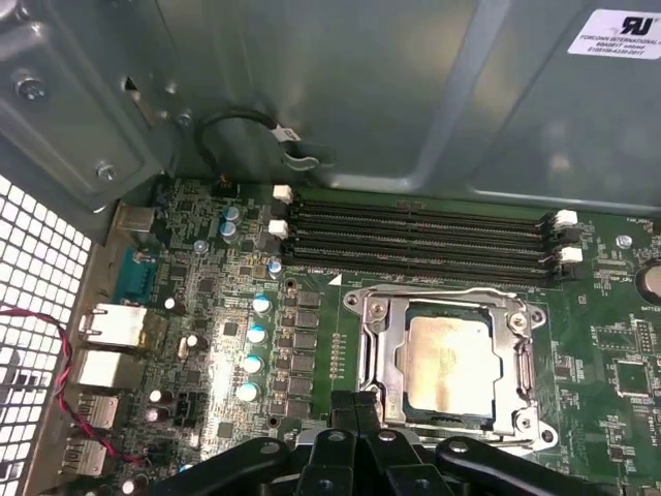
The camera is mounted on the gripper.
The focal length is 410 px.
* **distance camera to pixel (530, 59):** 13.9 cm
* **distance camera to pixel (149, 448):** 16.8 cm
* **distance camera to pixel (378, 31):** 13.7 cm
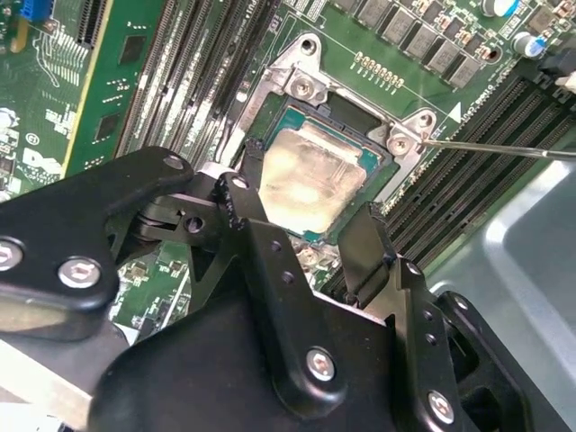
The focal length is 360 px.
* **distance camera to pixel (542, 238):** 15.2 cm
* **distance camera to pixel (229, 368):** 6.1 cm
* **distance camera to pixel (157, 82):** 13.4 cm
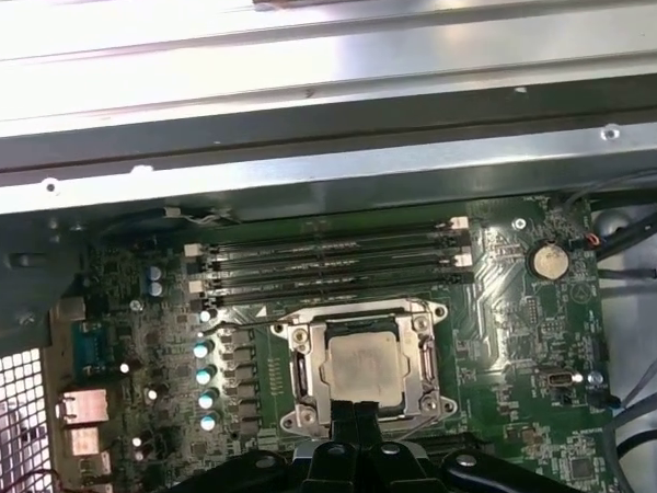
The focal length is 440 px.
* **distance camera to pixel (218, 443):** 24.9 cm
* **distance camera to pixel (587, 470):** 25.0 cm
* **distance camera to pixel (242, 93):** 28.5 cm
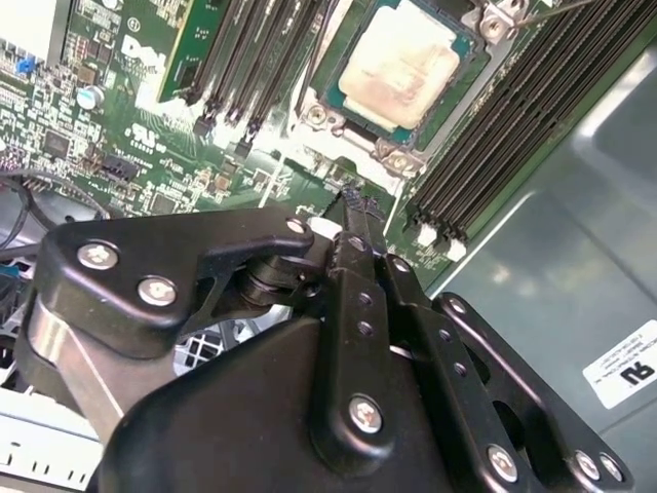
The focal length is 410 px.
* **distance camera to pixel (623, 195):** 16.3 cm
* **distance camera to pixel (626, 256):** 15.1 cm
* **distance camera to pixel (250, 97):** 18.9 cm
